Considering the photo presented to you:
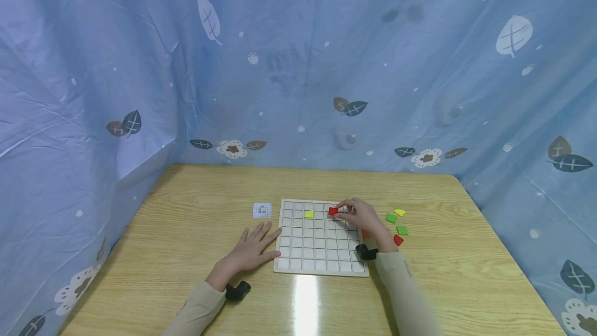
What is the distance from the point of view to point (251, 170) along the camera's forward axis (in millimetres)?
735

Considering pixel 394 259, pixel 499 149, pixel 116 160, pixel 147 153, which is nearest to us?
pixel 394 259

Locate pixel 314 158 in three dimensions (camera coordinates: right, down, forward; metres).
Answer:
(0.053, -0.036, 0.707)

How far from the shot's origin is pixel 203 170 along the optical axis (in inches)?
28.30

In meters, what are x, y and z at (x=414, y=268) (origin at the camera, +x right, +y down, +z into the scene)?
(0.285, 0.269, 0.529)

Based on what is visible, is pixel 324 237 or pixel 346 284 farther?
pixel 324 237

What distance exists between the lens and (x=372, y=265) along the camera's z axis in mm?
514

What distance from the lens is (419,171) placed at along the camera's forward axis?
75.8 centimetres

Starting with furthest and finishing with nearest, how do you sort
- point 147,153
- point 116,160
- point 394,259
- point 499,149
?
point 499,149
point 147,153
point 116,160
point 394,259

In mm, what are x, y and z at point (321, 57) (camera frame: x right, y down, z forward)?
(50, -259, 460)

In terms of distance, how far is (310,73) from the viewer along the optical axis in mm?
487

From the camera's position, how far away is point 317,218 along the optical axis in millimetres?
606

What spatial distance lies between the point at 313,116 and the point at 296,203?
0.28 metres

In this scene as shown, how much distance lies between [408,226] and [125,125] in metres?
0.76

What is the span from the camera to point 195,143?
65.2cm

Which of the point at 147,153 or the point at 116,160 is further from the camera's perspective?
the point at 147,153

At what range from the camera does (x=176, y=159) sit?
720 mm

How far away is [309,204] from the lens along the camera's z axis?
0.64 metres

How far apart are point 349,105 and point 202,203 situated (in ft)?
1.66

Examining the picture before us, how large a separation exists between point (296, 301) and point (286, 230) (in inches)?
6.98

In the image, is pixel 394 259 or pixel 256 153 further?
pixel 256 153

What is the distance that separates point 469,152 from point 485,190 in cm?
13.2

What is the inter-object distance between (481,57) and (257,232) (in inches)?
26.60
